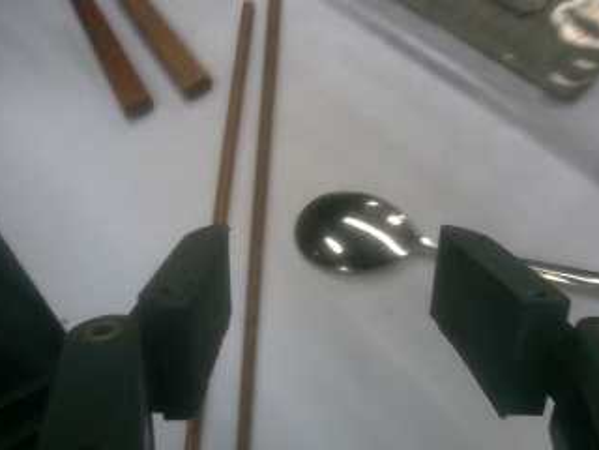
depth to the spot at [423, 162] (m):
0.19
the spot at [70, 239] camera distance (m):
0.19
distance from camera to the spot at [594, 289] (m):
0.16
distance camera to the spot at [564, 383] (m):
0.07
